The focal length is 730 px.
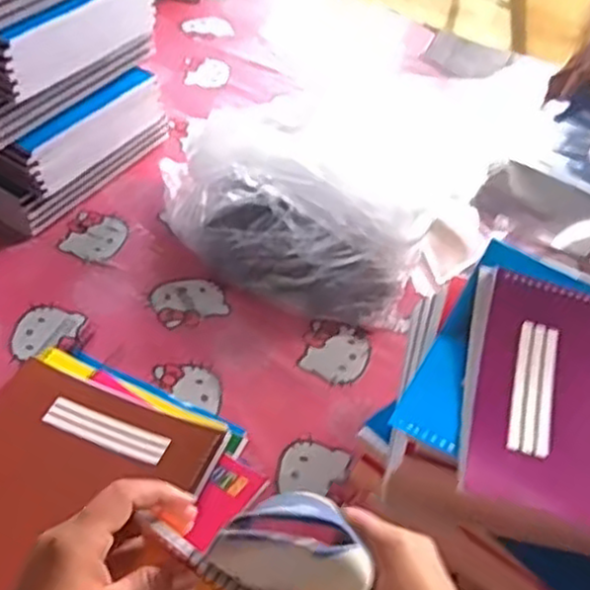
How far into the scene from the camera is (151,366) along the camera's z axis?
73.4 centimetres

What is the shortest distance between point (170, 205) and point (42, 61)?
0.694ft

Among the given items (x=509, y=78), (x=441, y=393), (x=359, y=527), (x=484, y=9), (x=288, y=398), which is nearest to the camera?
(x=359, y=527)

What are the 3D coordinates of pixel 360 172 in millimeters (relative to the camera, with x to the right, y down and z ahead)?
(81, -150, 939)

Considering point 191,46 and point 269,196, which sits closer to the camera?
point 269,196

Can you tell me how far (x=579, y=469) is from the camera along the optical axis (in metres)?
0.48

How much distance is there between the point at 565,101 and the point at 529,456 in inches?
28.35

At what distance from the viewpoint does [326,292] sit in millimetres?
806

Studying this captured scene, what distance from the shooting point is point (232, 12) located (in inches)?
50.62

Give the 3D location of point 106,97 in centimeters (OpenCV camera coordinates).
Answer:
(-21.6, -22.2, 86.3)

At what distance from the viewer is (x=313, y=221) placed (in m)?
0.84

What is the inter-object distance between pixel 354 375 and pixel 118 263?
0.30m

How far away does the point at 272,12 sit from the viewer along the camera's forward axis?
50.79 inches

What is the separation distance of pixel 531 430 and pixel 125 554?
0.28 meters

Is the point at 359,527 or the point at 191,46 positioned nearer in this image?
the point at 359,527

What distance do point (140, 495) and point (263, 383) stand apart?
360 mm

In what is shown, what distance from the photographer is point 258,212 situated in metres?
0.83

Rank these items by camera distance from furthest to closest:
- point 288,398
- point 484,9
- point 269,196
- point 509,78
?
point 484,9
point 509,78
point 269,196
point 288,398

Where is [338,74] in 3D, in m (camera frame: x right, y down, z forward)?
(0.070, -0.351, 1.238)

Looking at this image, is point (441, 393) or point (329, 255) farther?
point (329, 255)

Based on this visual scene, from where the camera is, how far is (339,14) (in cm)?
129.1

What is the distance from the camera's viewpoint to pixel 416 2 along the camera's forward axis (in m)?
2.00

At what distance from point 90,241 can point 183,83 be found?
37.1 centimetres
